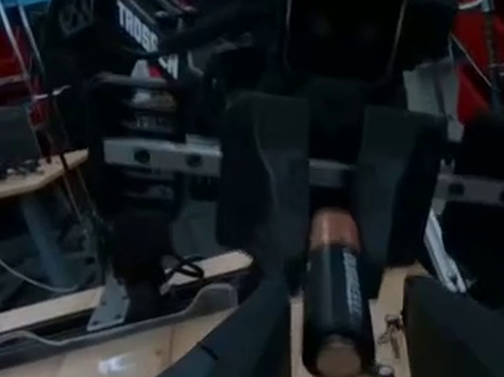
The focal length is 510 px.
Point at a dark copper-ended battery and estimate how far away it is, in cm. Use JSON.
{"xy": [340, 344], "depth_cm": 9.2}
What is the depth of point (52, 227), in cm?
286.2
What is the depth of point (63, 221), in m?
3.14
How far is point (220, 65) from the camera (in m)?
0.28
